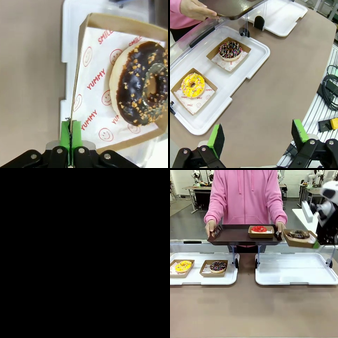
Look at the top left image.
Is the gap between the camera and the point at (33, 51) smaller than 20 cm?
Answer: No
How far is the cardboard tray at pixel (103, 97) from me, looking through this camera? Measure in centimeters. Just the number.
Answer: 16.7
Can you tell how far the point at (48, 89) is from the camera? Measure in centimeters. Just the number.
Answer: 43.1
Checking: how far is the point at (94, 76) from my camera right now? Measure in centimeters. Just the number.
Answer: 15.9
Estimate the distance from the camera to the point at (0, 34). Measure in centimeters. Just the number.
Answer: 35.3
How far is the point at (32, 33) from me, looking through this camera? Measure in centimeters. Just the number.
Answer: 38.4
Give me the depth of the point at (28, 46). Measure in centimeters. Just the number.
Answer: 38.7
